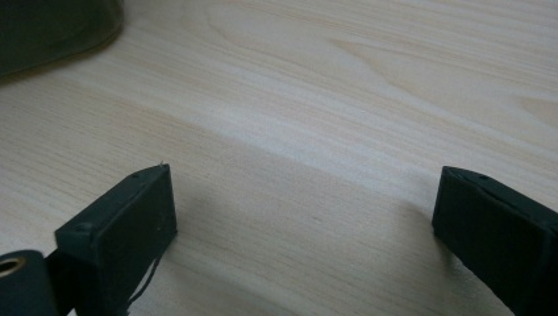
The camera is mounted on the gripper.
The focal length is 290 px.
Please tell me the depth of the spot at [265, 207] as seen from the camera. Maybe 4.0 inches.
From the spot at [419, 53], how far is the spot at [170, 277]? They're about 5.7 inches apart.
From the spot at [265, 207], how far is the spot at [230, 211]? That's roughly 0.5 inches.
Looking at this photo, what's the depth of the spot at [556, 177]? Roughly 4.2 inches.
What is the depth value of the spot at [445, 54]? Close to 5.4 inches.
How far away does the spot at [362, 263] sit from the point where this was shot? The depth is 3.7 inches.
Please tell me the depth of the spot at [170, 277] as seen from the camera. The spot at [170, 277] sits about 3.6 inches away.
What is the depth value of the spot at [230, 211]? About 4.0 inches.
